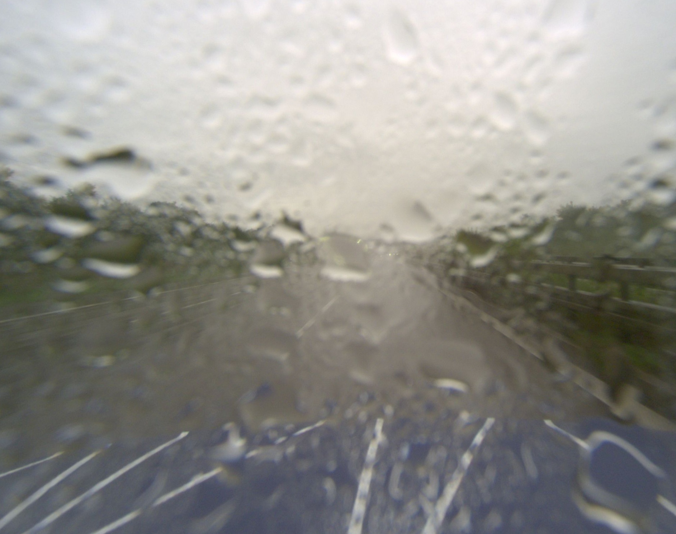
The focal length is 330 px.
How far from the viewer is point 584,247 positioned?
37668 millimetres

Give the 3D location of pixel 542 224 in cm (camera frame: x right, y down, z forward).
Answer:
(3838, -800, 5623)

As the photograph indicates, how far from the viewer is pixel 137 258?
26977 mm

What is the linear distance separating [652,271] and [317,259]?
70971 millimetres

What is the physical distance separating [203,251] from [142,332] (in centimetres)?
2958

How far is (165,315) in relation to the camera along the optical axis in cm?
1031

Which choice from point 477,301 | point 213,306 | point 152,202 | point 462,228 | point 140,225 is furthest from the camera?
point 152,202

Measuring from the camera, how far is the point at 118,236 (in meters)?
28.4

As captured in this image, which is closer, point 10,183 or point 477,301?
point 477,301

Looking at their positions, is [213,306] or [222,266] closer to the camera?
[213,306]

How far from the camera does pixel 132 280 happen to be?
23.5m

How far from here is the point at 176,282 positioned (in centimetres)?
2338

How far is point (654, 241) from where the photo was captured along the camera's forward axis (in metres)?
27.9

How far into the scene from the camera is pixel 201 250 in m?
35.7

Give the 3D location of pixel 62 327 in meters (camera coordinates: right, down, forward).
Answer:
(-6.70, 1.47, 9.18)

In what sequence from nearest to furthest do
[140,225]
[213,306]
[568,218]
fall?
[213,306] → [140,225] → [568,218]

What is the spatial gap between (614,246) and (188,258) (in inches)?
1759

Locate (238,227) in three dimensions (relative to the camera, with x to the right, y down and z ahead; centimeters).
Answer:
(-1281, -529, 4552)

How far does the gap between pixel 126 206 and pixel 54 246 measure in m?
6.72

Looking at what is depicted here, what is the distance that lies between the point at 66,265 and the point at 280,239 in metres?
43.1

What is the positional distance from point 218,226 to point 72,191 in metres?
18.1

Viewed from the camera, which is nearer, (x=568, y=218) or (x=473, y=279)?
(x=473, y=279)

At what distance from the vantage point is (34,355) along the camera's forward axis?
6.64 meters
